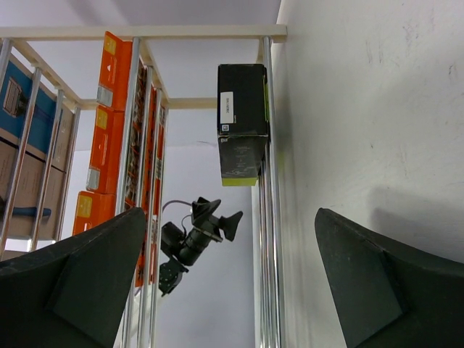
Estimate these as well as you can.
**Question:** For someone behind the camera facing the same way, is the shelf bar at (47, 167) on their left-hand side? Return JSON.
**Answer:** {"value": "yes"}

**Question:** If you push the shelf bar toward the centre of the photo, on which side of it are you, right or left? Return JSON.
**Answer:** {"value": "left"}

